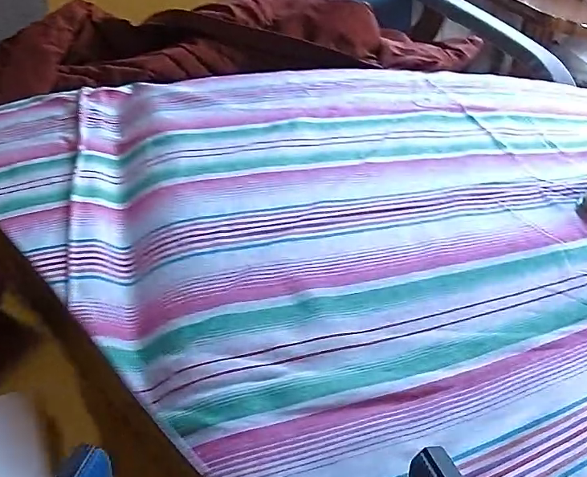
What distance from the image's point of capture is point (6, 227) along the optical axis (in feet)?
0.922

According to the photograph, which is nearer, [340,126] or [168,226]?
[168,226]

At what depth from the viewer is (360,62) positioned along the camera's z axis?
1.779 ft

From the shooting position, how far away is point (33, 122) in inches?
15.17

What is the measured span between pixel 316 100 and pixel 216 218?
18.8 centimetres

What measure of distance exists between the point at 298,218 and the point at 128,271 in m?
0.107

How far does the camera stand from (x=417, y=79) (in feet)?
1.652

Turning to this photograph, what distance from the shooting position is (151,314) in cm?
24.4

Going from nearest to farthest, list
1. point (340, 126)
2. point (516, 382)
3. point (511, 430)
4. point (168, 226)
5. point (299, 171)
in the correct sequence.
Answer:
point (511, 430) < point (516, 382) < point (168, 226) < point (299, 171) < point (340, 126)

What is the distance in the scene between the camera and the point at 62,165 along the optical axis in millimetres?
333

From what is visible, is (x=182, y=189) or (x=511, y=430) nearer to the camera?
(x=511, y=430)

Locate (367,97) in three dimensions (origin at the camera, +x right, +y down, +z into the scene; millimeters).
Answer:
(69, -133, 447)

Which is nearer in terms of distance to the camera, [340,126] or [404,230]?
[404,230]

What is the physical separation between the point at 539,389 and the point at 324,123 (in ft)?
0.873

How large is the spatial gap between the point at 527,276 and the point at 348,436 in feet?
0.554

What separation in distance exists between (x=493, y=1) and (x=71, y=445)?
117.2 centimetres

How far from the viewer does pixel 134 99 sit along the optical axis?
1.396ft

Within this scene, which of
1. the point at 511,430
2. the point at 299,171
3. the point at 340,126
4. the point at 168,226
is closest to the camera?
the point at 511,430

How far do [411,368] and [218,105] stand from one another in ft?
0.927

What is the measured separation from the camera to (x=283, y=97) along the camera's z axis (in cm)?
43.1

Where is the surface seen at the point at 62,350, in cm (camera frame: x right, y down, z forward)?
(-11.1, 5.1, 21.4)

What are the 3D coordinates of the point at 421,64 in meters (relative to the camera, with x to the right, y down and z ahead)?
(0.149, -0.205, 0.537)

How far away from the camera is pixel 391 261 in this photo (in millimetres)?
284
